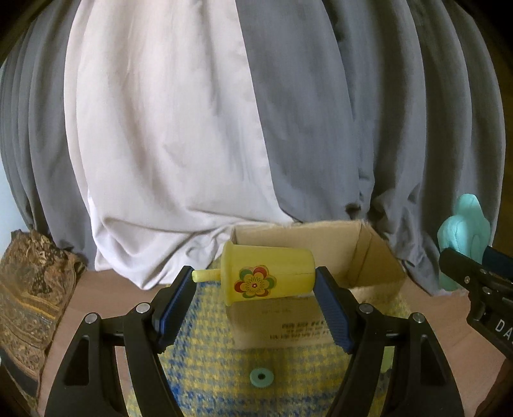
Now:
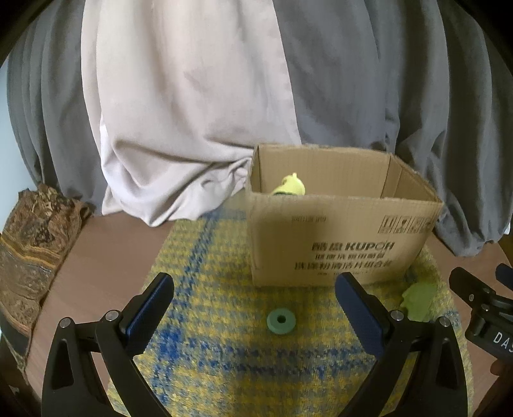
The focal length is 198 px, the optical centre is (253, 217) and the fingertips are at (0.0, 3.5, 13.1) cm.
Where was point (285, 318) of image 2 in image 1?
[265, 375]
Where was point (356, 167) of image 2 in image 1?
[327, 238]
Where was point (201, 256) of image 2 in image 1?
[191, 321]
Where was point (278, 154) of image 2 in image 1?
[253, 234]
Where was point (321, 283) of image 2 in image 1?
[295, 345]
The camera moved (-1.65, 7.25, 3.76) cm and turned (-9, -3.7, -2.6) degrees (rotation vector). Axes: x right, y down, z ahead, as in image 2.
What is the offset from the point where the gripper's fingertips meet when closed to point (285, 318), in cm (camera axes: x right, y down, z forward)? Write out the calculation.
Match in image 1: (265, 375)
Lens distortion: too large to triangulate
Estimated depth: about 21.5 cm
Right of the camera: about 3.9 cm
Down from the camera: about 12.2 cm
From the fingertips = (right, down, depth) - fingertips = (3.9, 12.2, 21.5) - (0.0, 3.5, 13.1) = (3.9, 8.7, 8.4) cm
Would closing now pinch that exact spot? no
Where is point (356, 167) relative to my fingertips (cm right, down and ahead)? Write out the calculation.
Match in image 1: (327, 238)
Lens distortion: too large to triangulate
Estimated depth: about 28.5 cm
Right of the camera: about 16.8 cm
Down from the camera: about -8.1 cm
From the fingertips = (right, down, depth) - fingertips = (16.8, -8.1, 28.5) - (0.0, 3.5, 13.1) = (16.8, -11.6, 15.4) cm
Would closing now pinch that exact spot? no
